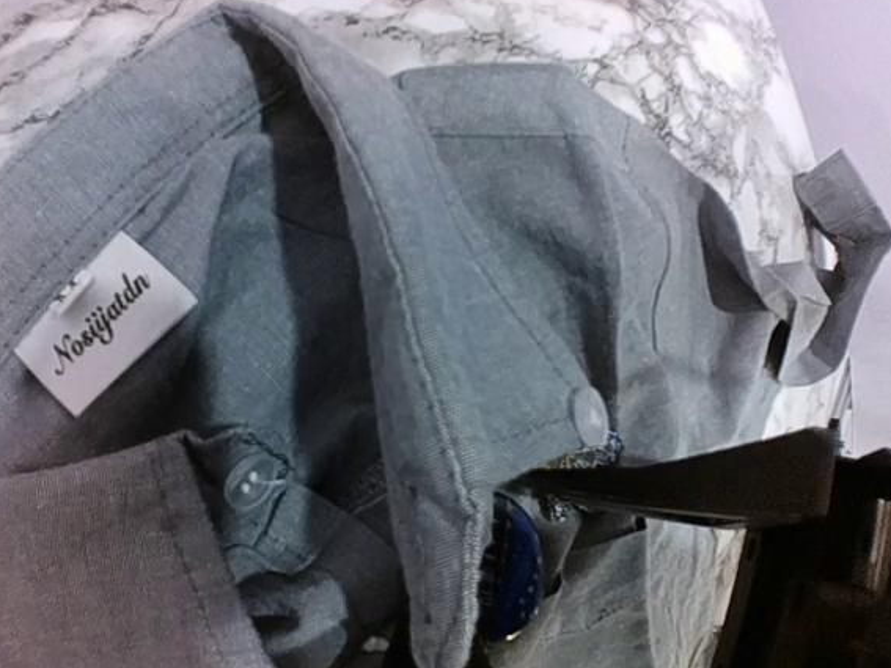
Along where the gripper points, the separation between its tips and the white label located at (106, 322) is 1.8 cm.
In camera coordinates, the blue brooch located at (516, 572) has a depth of 14.2 cm.
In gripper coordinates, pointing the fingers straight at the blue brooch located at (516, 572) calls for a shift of 2.3 cm to the right and 3.1 cm down.
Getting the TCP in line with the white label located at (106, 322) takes 6.1 cm to the left and 5.4 cm up.
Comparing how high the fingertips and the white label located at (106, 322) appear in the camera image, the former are lower.
